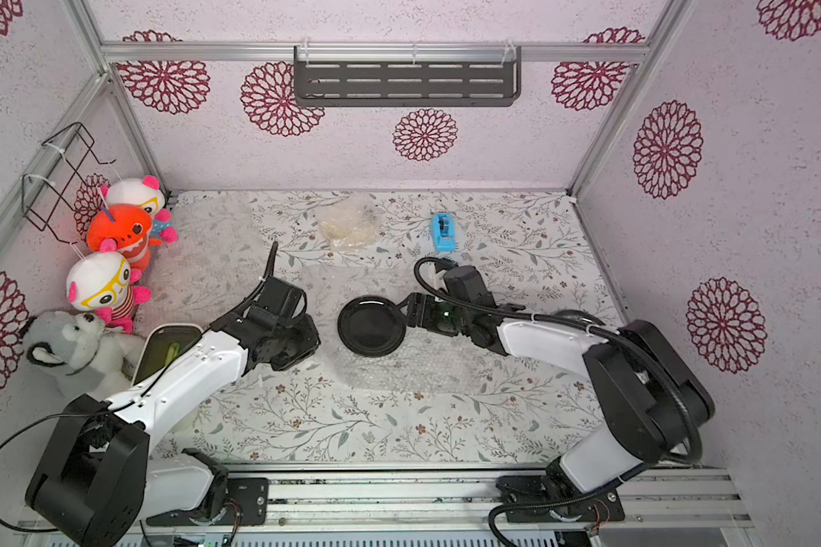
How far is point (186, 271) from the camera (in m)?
1.073
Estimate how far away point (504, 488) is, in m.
0.747
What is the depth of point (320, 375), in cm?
90.4
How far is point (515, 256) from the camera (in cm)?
110.6
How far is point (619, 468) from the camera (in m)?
0.558
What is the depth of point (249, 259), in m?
1.093
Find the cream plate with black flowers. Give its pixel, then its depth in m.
(347, 221), 1.117 m
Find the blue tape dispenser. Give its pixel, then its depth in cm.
(444, 226), 110.6 cm
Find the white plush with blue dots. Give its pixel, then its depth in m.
(145, 193), 0.959 m
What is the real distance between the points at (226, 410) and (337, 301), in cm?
32.6
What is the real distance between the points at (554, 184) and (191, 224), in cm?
104.0
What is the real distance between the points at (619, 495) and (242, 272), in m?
0.876
